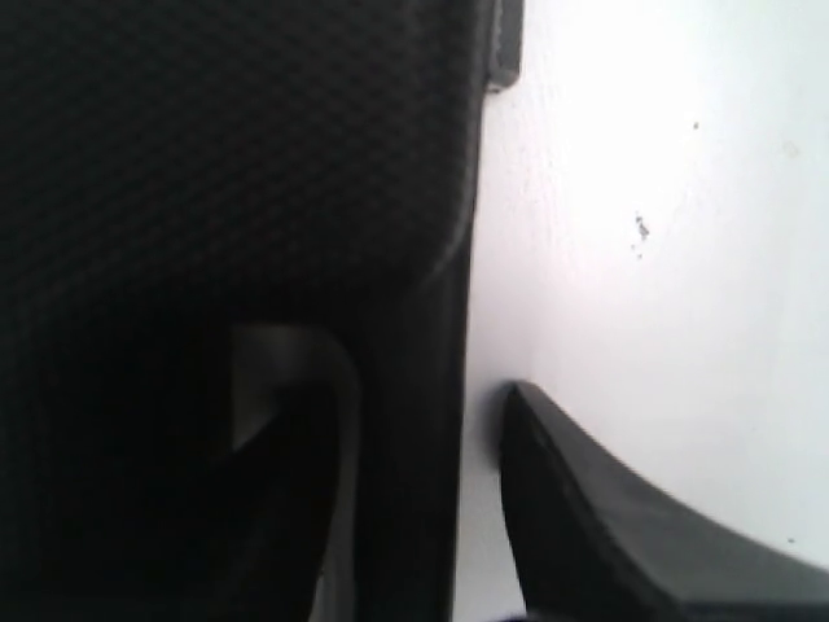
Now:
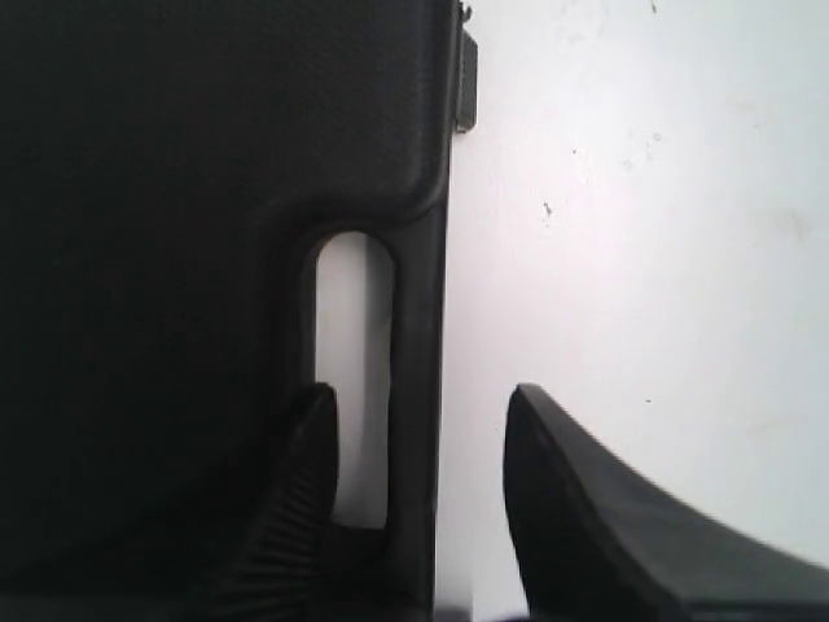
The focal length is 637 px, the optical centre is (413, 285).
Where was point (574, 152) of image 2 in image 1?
[696, 126]
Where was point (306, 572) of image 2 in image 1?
on the gripper
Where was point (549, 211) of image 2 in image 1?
[645, 232]
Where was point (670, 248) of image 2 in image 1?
out of view
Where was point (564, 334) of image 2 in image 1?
[656, 434]
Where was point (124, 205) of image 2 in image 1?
out of view
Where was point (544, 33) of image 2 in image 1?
out of view
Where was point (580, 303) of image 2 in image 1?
[687, 385]
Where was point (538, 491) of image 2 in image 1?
on the gripper
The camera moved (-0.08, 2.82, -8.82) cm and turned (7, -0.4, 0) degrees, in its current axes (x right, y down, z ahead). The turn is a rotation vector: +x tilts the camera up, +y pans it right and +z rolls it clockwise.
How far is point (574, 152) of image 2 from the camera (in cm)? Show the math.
Match in image 1: (696, 126)
Lens distortion: small
Without the rotation = (696, 126) rotated by (-7, 0.4, 0) degrees = (695, 206)
Shift in x = 695 - 574 = 121 px
Pixels from centre = 695 - 413 = 282 px
Depth = (focal length * move right - pixels from centre * move ahead) / shift = (637 * (-0.08) - 282 * (-8.82)) / 121 = (-50.96 - (-2487.24)) / 121 = 2436.28 / 121 = 20.1 cm
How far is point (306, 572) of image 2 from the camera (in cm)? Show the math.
Match in image 1: it moves with the camera, so can't triangulate
Depth by eye ~ 9.7 cm
